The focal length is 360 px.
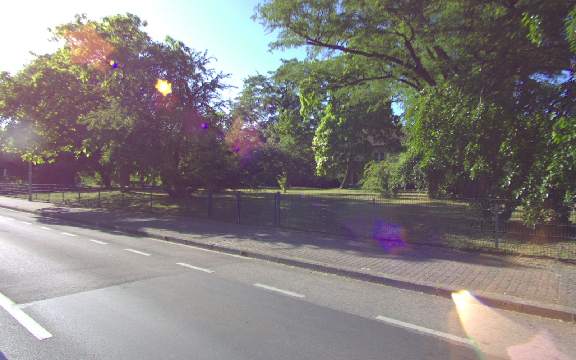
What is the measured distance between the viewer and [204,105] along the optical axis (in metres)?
15.8

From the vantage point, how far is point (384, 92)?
25.4 metres

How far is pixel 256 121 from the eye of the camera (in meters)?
46.2

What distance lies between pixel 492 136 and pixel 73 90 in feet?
63.6

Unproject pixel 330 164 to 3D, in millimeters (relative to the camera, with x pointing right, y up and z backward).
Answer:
(3601, 1302, -31017)

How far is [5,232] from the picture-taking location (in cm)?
1026

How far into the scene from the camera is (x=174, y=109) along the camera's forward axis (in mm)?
15932

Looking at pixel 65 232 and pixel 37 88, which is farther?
pixel 37 88

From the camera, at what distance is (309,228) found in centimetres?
1023

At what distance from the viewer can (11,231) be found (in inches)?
417

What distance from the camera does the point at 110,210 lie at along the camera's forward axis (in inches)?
668

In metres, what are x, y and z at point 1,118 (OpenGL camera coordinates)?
(-18.04, 3.75, -21.60)

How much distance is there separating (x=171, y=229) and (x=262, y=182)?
797 centimetres

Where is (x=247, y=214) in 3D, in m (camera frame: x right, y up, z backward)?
(-1.49, -1.22, -13.09)

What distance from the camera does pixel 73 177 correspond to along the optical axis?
1302 inches

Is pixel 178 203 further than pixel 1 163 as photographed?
No

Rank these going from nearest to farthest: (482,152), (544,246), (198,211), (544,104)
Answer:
(544,246)
(482,152)
(544,104)
(198,211)

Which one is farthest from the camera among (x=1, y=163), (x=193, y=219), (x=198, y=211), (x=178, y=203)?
(x=1, y=163)

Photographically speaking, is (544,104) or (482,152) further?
(544,104)

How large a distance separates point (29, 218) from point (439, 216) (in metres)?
16.4

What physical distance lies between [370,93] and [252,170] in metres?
12.4

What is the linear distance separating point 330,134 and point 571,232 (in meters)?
23.3

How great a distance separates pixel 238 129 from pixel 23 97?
26203 millimetres
